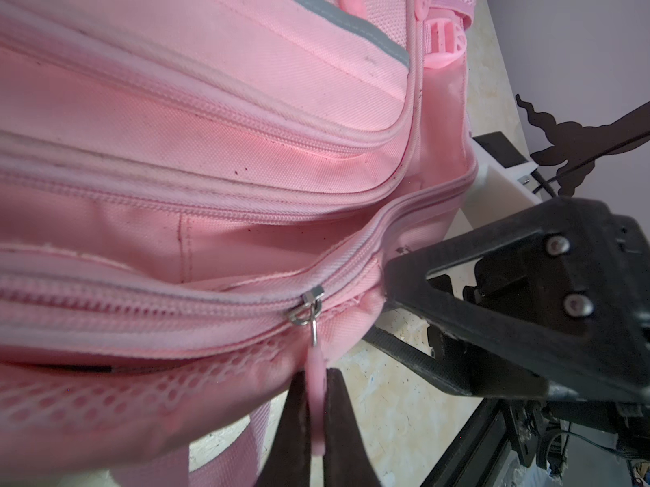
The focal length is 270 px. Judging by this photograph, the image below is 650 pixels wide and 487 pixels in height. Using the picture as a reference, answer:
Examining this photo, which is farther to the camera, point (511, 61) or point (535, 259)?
point (511, 61)

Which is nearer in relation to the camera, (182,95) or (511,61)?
(182,95)

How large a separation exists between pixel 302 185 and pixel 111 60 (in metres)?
0.063

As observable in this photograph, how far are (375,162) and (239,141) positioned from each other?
0.067 metres

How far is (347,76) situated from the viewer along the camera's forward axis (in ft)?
0.366

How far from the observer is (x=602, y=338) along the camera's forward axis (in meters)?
0.090

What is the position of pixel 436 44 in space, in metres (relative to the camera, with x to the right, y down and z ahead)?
(0.066, -0.113, 0.164)

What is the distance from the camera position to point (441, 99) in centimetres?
16.5

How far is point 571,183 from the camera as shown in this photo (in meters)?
0.527

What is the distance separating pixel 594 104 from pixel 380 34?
1.922ft

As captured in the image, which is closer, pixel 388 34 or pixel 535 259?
pixel 535 259

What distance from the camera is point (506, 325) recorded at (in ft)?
0.310

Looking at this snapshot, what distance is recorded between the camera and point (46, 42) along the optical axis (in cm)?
6.0

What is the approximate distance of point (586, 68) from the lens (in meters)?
0.489

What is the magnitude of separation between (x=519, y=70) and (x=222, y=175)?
2.301 feet

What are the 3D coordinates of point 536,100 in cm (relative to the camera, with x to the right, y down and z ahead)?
(41.0, -26.2, 54.4)

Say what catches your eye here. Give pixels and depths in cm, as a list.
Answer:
- metal slider (309, 305): 9.2 cm

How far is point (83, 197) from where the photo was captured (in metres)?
0.065
